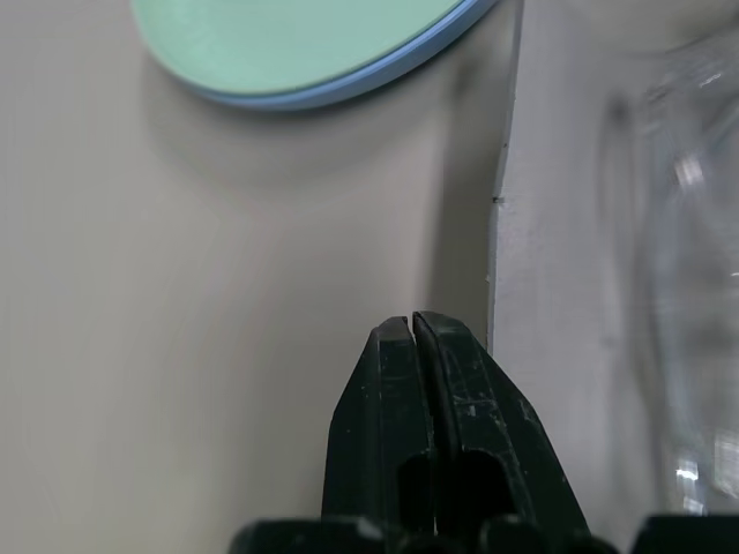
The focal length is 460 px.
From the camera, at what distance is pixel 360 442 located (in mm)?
63

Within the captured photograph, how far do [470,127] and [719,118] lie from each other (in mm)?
70

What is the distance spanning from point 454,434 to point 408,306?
85 mm

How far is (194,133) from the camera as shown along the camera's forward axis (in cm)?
21.2

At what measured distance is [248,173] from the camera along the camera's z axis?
0.190 m

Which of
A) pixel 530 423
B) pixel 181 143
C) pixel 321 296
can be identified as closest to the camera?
pixel 530 423

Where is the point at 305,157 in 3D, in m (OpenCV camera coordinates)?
(-0.025, -0.048, 0.180)

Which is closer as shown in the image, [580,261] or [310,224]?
[580,261]

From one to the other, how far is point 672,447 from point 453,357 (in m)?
0.081

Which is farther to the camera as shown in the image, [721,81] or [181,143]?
[181,143]

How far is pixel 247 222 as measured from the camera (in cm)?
18.4

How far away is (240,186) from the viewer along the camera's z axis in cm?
19.0

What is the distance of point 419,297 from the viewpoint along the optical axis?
0.146 m

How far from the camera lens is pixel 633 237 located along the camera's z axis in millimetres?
129

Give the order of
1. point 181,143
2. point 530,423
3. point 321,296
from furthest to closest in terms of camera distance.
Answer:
point 181,143, point 321,296, point 530,423

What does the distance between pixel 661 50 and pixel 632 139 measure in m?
0.030

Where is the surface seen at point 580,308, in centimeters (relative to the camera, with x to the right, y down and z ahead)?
(5.9, 0.8, 12.8)

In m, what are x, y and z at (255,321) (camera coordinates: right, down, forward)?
(-0.043, 0.016, 0.171)

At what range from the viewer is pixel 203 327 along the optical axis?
0.180 metres

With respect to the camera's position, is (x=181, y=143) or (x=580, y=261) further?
(x=181, y=143)

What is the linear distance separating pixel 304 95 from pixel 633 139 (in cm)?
11.3

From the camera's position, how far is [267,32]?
204mm

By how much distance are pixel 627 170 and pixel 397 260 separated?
74 millimetres
